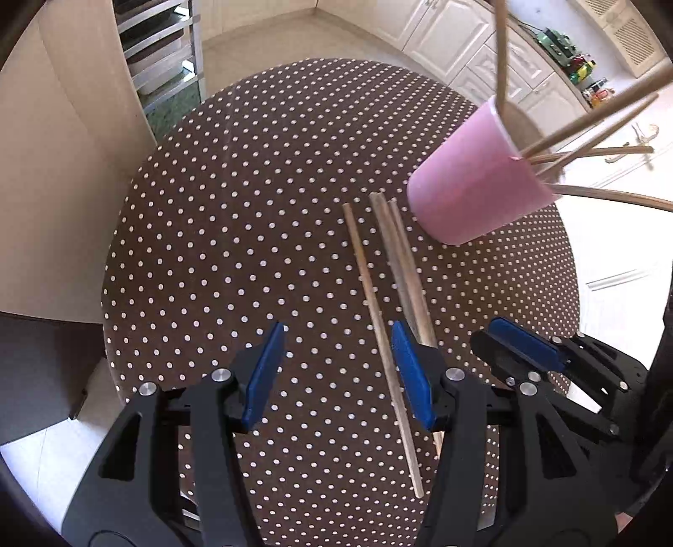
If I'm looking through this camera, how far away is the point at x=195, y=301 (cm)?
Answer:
That's 17.3 centimeters.
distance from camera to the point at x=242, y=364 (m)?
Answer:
The camera is 0.081 meters from the point at x=242, y=364.
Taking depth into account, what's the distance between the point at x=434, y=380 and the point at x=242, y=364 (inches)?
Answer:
Somewhere around 2.6 inches.
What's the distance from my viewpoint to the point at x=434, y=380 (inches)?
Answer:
About 3.0 inches.
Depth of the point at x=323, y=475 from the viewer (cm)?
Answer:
The depth is 16.4 centimeters.
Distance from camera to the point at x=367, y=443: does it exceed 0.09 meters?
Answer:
Yes
